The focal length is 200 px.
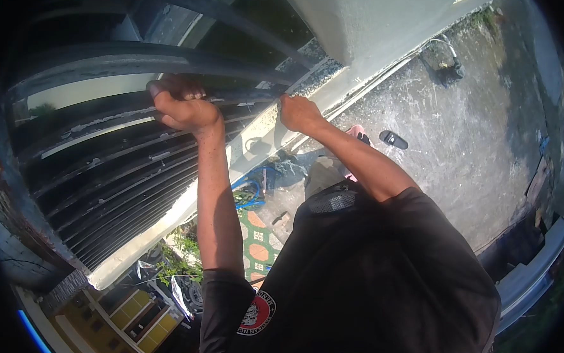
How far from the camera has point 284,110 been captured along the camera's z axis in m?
0.408

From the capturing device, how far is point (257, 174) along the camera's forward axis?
2064mm

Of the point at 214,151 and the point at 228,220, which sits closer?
the point at 214,151

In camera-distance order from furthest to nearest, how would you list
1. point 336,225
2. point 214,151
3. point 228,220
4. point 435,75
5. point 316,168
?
point 435,75
point 316,168
point 336,225
point 228,220
point 214,151

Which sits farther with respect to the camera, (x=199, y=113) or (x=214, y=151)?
(x=214, y=151)

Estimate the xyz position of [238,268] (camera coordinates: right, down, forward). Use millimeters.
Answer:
(-81, 169, 325)

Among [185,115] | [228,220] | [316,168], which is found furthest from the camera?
[316,168]

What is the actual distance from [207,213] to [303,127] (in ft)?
0.780

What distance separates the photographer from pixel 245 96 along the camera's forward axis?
35.9 cm

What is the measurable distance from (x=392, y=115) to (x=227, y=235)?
1.630 meters

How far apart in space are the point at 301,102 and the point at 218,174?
0.246 metres

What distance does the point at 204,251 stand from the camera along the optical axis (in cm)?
30.0

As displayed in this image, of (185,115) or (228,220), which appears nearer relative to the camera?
(185,115)

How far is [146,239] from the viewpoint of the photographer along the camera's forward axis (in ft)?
2.556

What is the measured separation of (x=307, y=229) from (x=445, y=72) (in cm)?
174.2

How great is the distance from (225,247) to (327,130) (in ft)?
0.910

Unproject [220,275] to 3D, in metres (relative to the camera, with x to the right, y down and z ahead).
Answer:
(-0.106, 0.167, 0.291)

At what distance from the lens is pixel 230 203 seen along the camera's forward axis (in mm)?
307

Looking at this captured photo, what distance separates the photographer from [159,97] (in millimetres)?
167

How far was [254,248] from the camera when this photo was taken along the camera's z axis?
8.326 ft

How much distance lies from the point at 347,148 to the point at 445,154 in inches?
68.34

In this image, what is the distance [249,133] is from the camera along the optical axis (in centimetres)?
58.2

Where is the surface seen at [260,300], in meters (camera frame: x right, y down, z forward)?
(-0.032, 0.179, 0.242)
